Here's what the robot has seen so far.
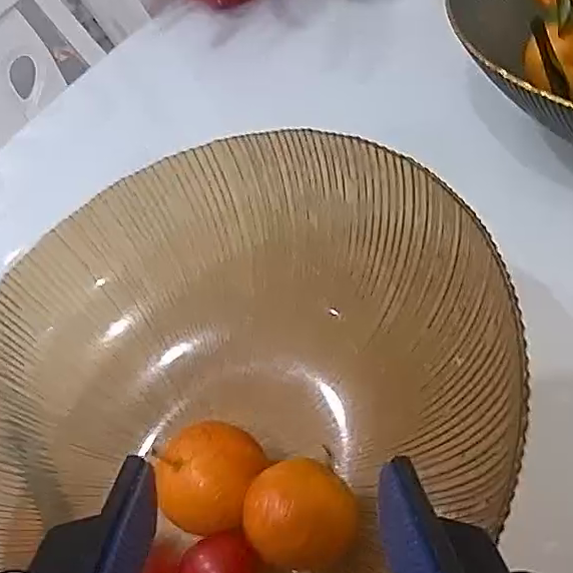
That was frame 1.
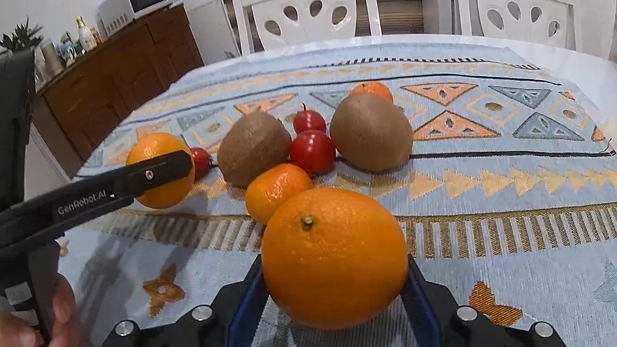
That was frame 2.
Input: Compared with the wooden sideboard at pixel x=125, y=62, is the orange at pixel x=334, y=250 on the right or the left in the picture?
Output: Right.
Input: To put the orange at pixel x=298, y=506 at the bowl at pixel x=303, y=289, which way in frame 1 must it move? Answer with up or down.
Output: Up.
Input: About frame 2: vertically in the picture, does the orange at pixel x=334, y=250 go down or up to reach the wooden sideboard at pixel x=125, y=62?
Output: Up.
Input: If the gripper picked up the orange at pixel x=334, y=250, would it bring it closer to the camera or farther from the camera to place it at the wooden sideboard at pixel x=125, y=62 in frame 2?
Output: Farther.
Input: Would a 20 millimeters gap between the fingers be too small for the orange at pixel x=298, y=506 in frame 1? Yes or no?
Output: Yes.
